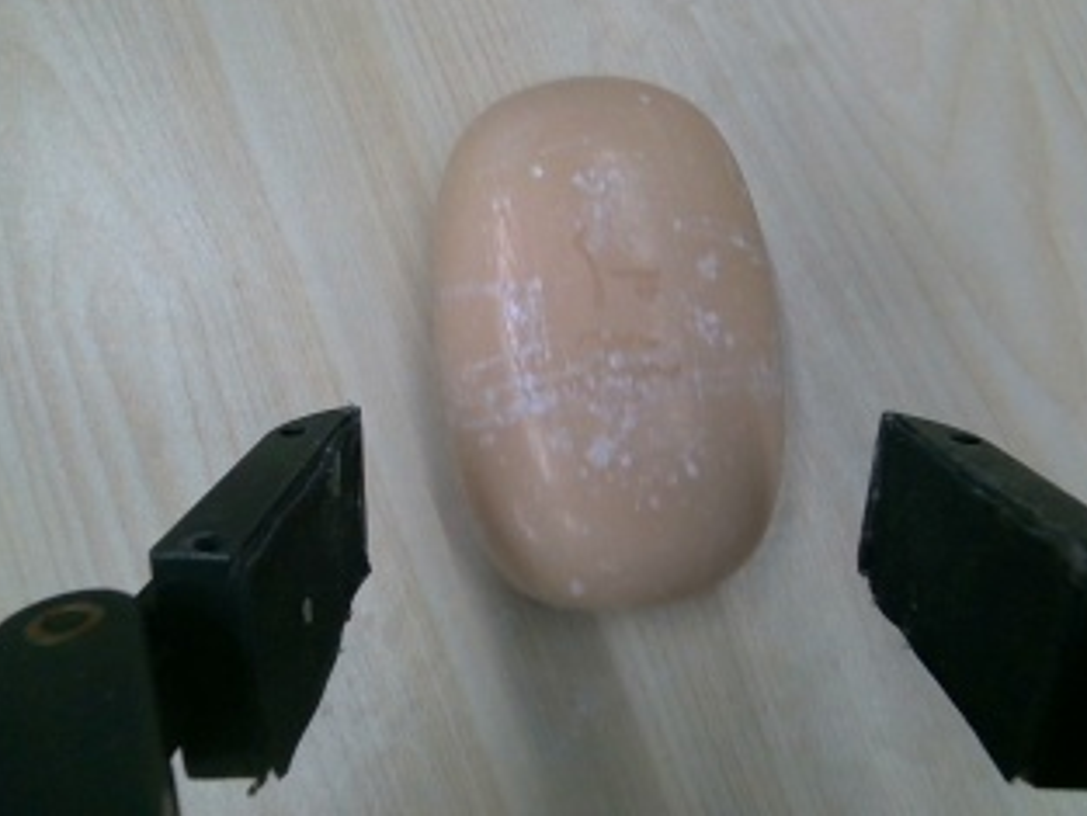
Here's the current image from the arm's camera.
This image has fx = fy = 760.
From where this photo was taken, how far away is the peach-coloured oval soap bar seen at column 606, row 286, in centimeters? In this image, the depth of the peach-coloured oval soap bar seen at column 606, row 286 is roughly 11.9 cm.
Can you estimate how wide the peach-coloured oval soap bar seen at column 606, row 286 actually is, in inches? The span of the peach-coloured oval soap bar seen at column 606, row 286 from edge to edge is 2.2 in.
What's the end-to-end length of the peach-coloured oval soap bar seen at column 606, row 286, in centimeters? The maximum extent of the peach-coloured oval soap bar seen at column 606, row 286 is roughly 8.8 cm.
